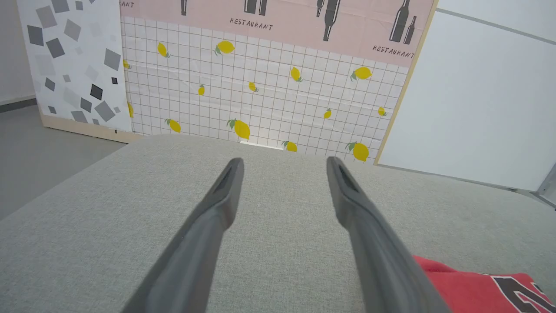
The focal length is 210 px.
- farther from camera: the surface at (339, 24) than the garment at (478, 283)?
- yes
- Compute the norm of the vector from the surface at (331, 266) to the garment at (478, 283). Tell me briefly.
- Roughly 16.2 centimetres in a straight line.
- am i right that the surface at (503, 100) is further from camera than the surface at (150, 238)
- yes
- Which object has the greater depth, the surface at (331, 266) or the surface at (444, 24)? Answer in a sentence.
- The surface at (444, 24) is the more distant one.
